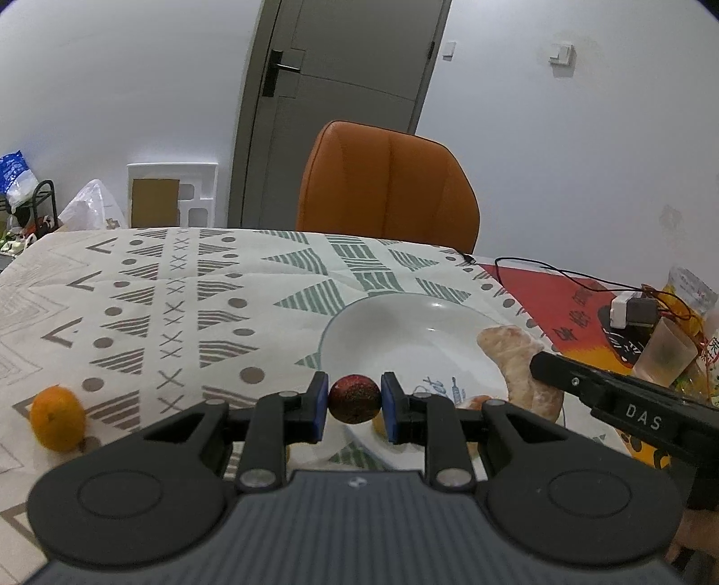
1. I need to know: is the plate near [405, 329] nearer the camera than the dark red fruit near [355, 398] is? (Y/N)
N
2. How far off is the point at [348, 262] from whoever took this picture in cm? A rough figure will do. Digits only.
43
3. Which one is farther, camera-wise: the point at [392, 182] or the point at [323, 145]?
point at [392, 182]
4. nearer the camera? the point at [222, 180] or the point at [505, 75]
point at [505, 75]
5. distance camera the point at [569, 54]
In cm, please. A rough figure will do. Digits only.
68
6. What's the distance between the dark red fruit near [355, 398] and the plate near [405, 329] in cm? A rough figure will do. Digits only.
19
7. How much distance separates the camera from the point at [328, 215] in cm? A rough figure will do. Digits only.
66
